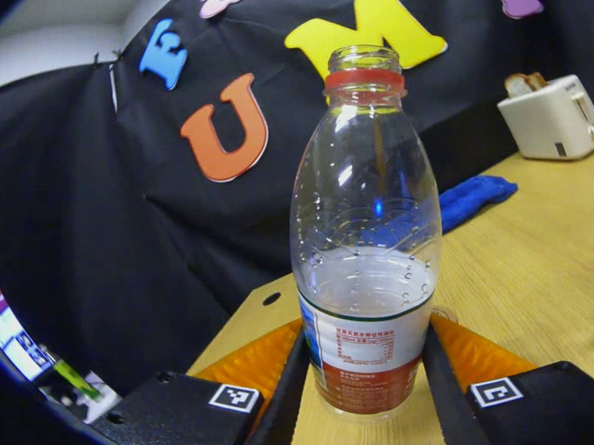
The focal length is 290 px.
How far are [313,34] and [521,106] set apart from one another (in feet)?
1.670

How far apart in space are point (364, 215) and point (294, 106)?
0.592m

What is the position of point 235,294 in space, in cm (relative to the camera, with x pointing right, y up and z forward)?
(-19.3, -24.3, 79.6)

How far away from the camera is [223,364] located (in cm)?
9.7

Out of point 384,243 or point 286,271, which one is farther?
point 286,271

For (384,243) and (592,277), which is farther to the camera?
(592,277)

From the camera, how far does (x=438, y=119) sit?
48.3cm

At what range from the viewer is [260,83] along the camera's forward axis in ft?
2.016

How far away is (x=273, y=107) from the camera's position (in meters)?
0.614

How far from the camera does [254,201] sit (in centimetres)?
68.0

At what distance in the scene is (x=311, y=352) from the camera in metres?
0.116

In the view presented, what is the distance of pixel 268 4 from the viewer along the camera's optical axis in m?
0.538

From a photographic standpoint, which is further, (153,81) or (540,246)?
(153,81)

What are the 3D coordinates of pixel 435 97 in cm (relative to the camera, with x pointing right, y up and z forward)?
(27.7, 30.1, 46.9)

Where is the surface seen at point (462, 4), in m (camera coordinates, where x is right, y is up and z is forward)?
(0.335, 0.575, 0.353)

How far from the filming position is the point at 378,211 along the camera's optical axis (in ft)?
0.276

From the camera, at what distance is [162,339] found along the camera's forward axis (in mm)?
657

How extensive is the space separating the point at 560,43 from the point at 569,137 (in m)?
0.354

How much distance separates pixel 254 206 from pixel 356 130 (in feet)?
2.002

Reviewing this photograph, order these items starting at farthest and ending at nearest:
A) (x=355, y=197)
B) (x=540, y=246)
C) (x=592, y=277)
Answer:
(x=540, y=246)
(x=592, y=277)
(x=355, y=197)

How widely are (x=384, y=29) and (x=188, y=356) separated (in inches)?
42.70

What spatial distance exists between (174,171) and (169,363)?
2.035ft

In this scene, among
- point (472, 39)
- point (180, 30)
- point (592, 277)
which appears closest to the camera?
point (592, 277)
